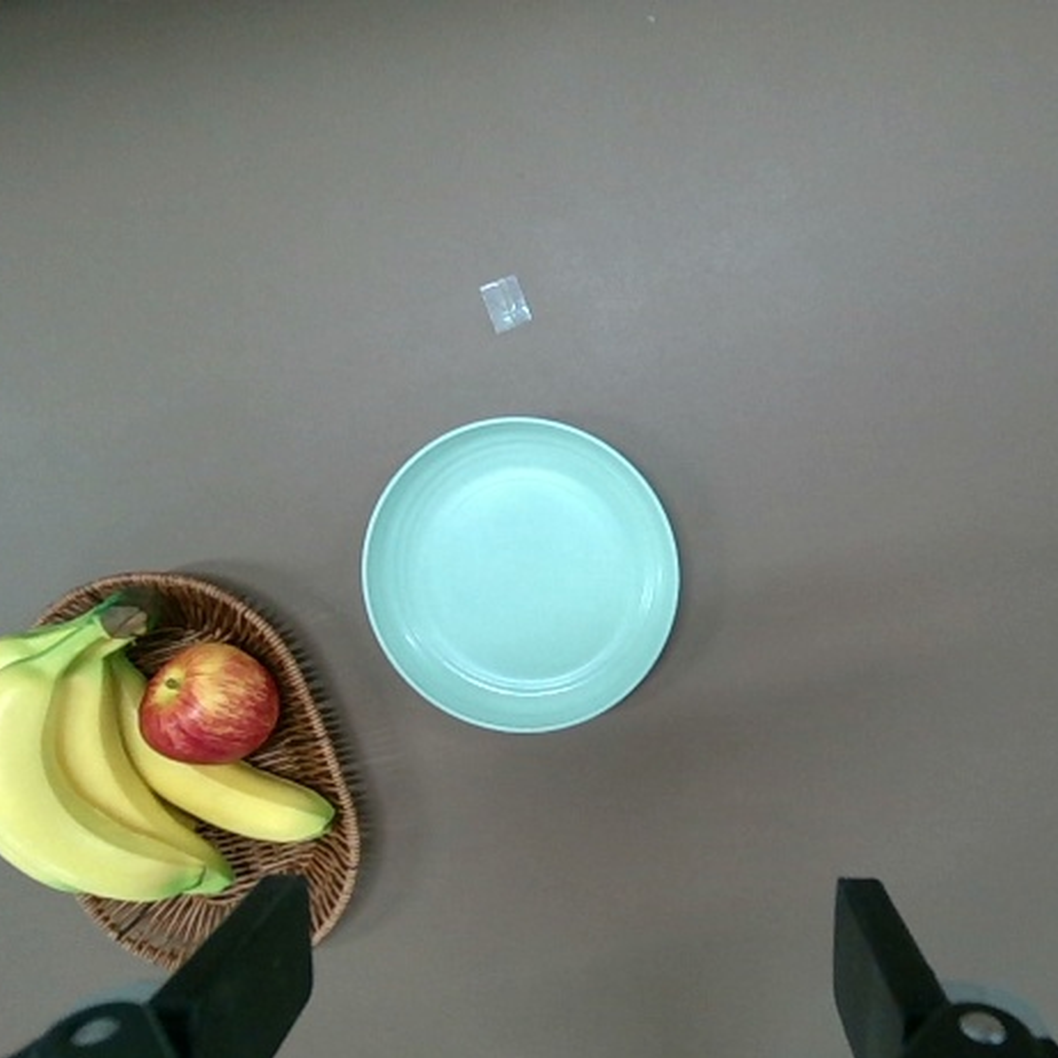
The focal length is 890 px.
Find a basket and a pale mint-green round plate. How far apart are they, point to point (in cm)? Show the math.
Basket: at (170, 928), depth ≈ 60.8 cm
Pale mint-green round plate: at (520, 571), depth ≈ 57.1 cm
Gap in the image plane ≈ 35.0 cm
Depth gap = 60.8 − 57.1 = 3.7 cm
Total distance = √(gap in the image plane² + depth gap²) = √(35.0² + 3.7²) = 35.2 cm
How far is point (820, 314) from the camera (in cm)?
54.2
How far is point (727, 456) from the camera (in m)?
0.558
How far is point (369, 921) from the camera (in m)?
0.620
